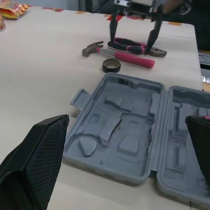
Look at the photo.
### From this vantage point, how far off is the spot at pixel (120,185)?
Around 8.0 inches.

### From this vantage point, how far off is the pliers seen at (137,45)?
Around 18.0 inches.

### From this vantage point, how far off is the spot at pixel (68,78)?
Around 14.4 inches.

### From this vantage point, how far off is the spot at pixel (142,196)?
Around 7.7 inches.

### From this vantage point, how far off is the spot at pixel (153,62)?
Around 15.7 inches.

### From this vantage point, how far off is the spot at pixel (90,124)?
Around 10.4 inches.

